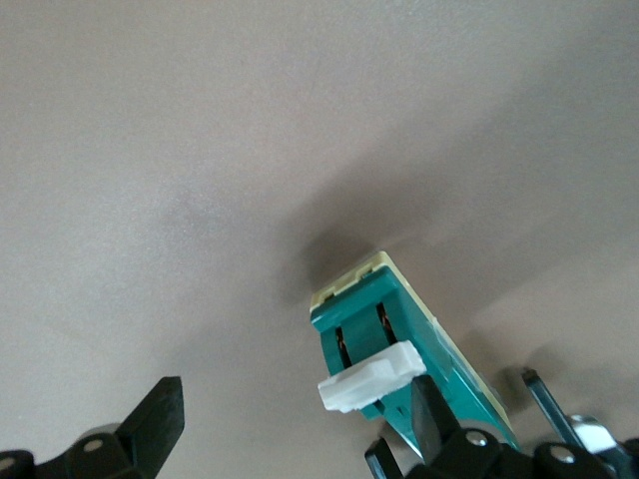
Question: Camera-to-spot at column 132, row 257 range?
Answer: 20.4cm.

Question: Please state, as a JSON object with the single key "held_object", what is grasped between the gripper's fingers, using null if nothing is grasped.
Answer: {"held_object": null}

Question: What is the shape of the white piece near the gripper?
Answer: An elongated, roughly rectangular bar

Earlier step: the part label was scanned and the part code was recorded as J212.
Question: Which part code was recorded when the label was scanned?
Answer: J212

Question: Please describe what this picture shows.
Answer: The picture shows a teal and cream object with a white piece across it, lying on a plain pale surface, with black gripper parts visible along the lower edge.

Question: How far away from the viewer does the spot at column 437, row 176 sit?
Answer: 17.3cm.

